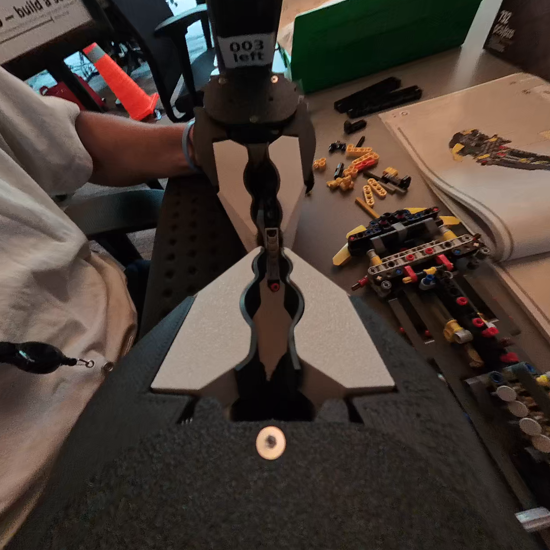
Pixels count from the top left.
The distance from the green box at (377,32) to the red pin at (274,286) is forty-five centimetres.
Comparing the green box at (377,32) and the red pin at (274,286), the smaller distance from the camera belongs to the red pin.
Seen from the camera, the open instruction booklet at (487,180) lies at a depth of twenty-four centimetres.
